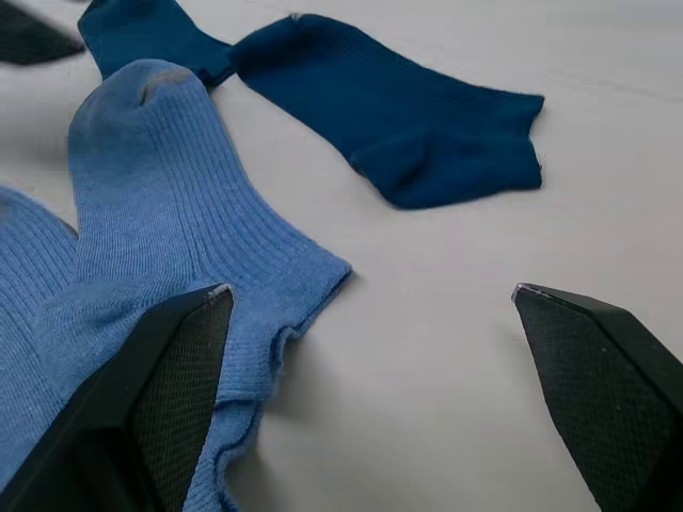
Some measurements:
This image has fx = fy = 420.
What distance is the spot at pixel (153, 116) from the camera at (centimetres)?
21.3 centimetres
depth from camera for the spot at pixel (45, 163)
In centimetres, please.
22.5 centimetres
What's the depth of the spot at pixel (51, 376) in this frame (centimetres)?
13.3 centimetres
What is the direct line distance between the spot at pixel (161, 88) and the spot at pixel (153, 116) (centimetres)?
1.9 centimetres
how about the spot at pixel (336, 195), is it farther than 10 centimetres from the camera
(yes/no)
yes
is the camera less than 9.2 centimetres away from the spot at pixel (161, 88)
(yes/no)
no
